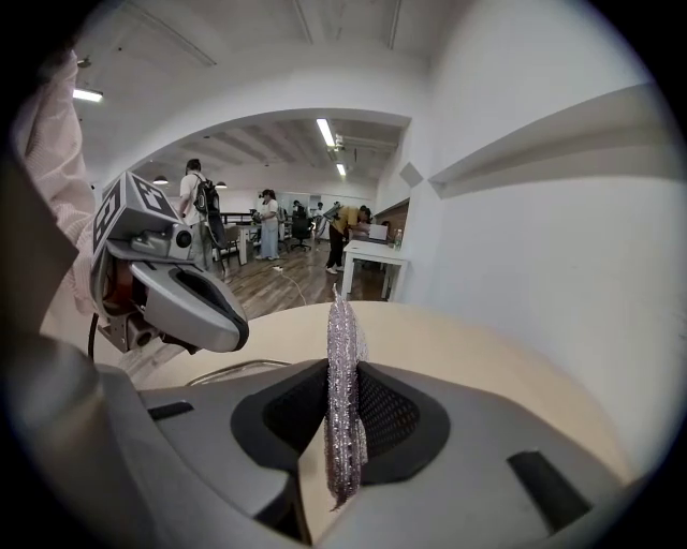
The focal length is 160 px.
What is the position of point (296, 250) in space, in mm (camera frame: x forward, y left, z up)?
(4912, 1513, 809)

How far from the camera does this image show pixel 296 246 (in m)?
5.08

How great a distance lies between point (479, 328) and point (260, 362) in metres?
0.64

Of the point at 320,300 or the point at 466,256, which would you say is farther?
the point at 320,300

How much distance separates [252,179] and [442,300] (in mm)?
6502

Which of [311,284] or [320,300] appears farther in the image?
[311,284]

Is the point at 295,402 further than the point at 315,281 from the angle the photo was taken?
No

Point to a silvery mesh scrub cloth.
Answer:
[342,396]

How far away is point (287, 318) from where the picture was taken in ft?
1.32

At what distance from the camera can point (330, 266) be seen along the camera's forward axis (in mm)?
3497

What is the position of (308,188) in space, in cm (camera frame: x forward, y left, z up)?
(491.4, 121.2, 293.0)

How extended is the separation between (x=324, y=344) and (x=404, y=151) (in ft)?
6.74

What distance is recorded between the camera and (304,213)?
4.93 metres

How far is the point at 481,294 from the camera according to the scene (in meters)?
0.72

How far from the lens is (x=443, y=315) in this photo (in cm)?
51.1

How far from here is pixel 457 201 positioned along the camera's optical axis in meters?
1.02

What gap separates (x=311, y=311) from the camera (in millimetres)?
453

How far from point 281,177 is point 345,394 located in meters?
6.22
